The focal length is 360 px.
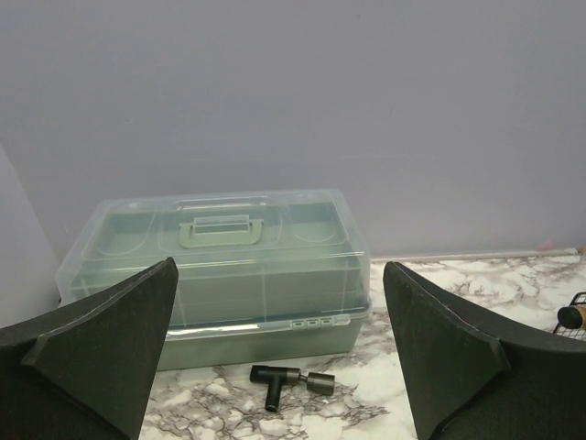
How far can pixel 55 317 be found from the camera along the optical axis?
87 mm

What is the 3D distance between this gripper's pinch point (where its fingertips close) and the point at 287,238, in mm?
344

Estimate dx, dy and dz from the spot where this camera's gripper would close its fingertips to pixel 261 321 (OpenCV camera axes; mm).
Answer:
(-42, 116, 352)

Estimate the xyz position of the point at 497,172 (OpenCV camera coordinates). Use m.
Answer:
(0.400, -0.103, 0.707)

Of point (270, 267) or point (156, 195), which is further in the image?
point (156, 195)

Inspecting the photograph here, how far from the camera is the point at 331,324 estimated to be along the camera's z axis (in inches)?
19.79

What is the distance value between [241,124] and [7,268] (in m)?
0.446

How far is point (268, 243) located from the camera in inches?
19.20

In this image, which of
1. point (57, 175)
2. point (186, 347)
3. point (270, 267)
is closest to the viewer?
point (270, 267)

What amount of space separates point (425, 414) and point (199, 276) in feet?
1.269

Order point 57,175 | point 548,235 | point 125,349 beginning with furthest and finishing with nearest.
1. point 548,235
2. point 57,175
3. point 125,349

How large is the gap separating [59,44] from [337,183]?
1.618ft

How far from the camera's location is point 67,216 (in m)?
0.673

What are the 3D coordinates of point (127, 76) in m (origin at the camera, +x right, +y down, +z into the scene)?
(-0.261, -0.229, 0.550)

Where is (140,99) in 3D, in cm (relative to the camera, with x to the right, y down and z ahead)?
(-24.9, -20.0, 57.1)

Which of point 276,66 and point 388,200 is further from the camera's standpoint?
point 388,200

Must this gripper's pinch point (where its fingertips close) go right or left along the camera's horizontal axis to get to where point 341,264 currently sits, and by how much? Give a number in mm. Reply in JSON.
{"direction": "right", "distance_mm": 68}

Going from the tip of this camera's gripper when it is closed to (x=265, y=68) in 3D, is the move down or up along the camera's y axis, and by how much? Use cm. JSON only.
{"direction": "up", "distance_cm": 26.4}

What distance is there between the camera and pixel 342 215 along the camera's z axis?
1.832 ft

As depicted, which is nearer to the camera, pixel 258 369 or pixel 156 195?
pixel 258 369

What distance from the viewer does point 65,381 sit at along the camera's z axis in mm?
76

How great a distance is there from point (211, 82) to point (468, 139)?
0.470m

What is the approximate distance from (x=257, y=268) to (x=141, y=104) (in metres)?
0.340

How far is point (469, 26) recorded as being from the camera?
55.3cm

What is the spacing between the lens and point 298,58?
1.831 feet

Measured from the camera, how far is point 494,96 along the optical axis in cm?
62.0

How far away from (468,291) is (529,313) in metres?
0.110
